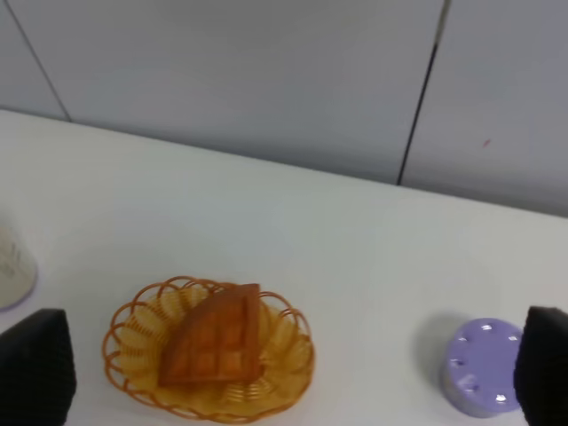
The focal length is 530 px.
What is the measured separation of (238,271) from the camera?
54.5cm

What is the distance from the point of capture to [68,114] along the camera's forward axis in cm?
65.8

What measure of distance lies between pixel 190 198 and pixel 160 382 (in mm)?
220

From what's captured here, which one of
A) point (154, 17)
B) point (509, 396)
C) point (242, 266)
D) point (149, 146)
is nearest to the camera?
point (509, 396)

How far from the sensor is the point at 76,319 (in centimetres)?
52.3

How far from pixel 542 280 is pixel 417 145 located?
180 mm

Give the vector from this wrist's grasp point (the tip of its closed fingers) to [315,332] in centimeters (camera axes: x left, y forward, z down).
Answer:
(-2.7, 38.8, 7.9)

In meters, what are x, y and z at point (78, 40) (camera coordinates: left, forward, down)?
(0.202, 0.537, -0.175)

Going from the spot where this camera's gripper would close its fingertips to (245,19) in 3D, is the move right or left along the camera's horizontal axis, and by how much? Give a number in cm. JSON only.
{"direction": "left", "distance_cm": 3.6}

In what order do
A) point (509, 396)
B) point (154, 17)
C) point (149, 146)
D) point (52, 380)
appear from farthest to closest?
point (149, 146) → point (154, 17) → point (509, 396) → point (52, 380)

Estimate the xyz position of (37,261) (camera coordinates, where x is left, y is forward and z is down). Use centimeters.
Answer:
(25.4, 56.0, 4.6)

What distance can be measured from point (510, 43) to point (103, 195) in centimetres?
43.5

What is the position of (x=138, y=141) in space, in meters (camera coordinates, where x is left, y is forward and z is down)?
(0.172, 0.645, -0.090)

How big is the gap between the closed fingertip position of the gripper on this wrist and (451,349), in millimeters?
355

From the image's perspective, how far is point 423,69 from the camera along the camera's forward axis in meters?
0.47

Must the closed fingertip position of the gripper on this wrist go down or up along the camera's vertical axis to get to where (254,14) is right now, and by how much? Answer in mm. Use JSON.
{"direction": "up", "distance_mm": 202}

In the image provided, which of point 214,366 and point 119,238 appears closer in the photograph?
point 214,366

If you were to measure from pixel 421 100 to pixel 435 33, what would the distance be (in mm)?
80

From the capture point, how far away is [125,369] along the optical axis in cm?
46.1

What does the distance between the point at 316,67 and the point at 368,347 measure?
0.26m

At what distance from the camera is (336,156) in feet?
1.98

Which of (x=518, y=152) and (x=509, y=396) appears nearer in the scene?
(x=509, y=396)

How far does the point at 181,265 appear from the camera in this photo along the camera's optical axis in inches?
21.69

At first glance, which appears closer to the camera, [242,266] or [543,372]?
[543,372]

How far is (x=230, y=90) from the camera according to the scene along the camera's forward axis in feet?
1.80

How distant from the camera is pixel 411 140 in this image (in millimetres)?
551

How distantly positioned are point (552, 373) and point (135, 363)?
0.41m
